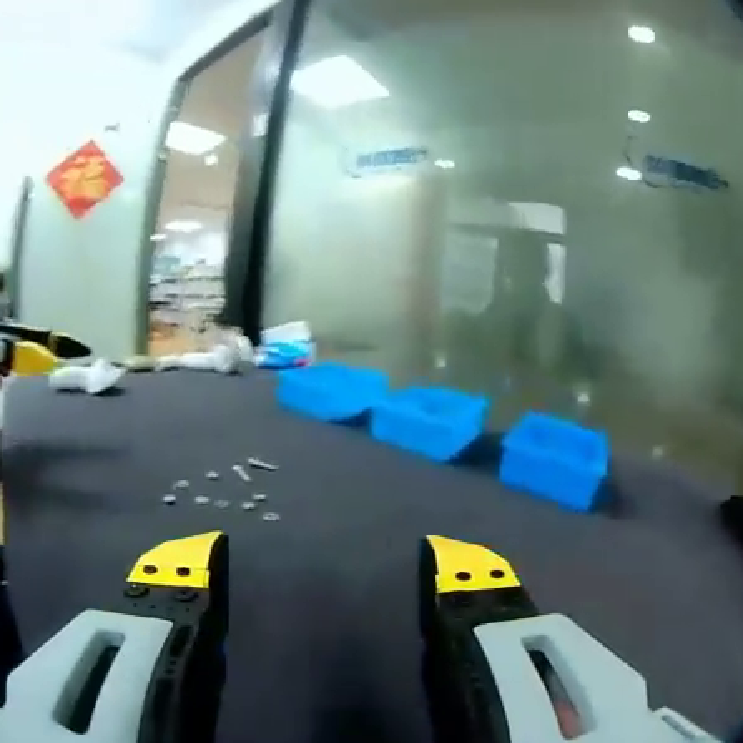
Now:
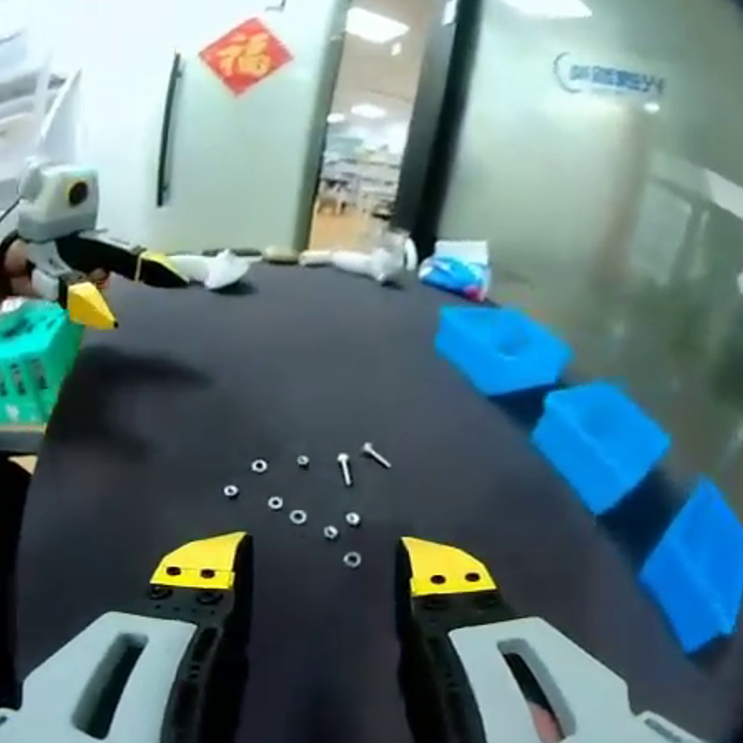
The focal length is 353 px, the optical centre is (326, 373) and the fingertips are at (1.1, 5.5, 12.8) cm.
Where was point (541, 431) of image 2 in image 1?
[377, 426]
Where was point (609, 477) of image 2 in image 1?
[444, 433]
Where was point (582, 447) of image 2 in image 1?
[415, 423]
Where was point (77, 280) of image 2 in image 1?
[19, 341]
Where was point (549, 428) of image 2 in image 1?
[383, 421]
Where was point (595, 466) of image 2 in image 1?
[430, 430]
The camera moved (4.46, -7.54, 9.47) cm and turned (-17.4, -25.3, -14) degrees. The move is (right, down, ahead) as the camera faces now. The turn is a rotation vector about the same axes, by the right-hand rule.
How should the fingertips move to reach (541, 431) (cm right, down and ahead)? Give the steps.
Same point in image 1: (377, 426)
Lens distortion: too large to triangulate
Estimated depth ≈ 28.8 cm
Right of the camera ≈ 20.3 cm
Down from the camera ≈ 5.5 cm
From the fingertips = (right, down, depth) − fingertips = (20.3, 5.5, 28.8) − (1.1, 5.5, 12.8) = (19.2, 0.0, 16.0) cm
Between the fingers? no
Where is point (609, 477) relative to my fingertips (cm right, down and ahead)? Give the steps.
Same point in image 1: (444, 433)
Lens distortion: too large to triangulate
Estimated depth ≈ 21.2 cm
Right of the camera ≈ 23.3 cm
Down from the camera ≈ 8.6 cm
From the fingertips = (right, down, depth) − fingertips = (23.3, 8.6, 21.2) − (1.1, 5.5, 12.8) = (22.2, 3.1, 8.4) cm
Between the fingers? no
